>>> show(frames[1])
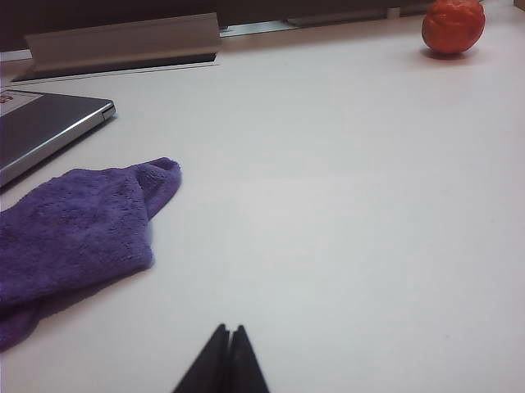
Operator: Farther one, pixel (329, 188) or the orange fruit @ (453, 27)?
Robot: The orange fruit @ (453, 27)
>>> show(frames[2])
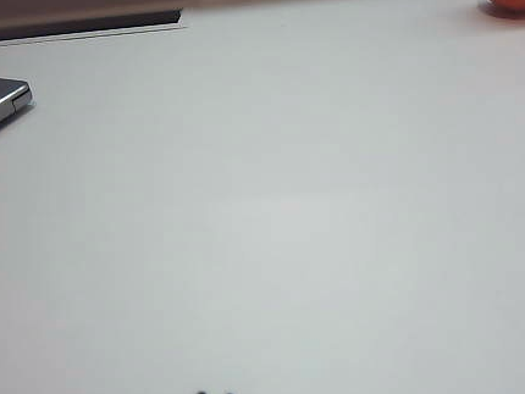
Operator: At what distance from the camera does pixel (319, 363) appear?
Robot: About 9.7 in
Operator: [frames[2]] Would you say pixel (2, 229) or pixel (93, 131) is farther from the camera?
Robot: Pixel (93, 131)
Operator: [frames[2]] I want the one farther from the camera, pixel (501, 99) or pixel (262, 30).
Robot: Pixel (262, 30)
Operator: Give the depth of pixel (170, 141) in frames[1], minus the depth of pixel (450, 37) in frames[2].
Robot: -3.9 in
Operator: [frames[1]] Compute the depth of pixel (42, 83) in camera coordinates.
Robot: About 25.8 in
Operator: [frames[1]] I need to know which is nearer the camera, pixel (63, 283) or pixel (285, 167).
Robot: Pixel (63, 283)
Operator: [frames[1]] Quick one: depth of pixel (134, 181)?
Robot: About 12.7 in
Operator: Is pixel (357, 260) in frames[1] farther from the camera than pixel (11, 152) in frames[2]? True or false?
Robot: False
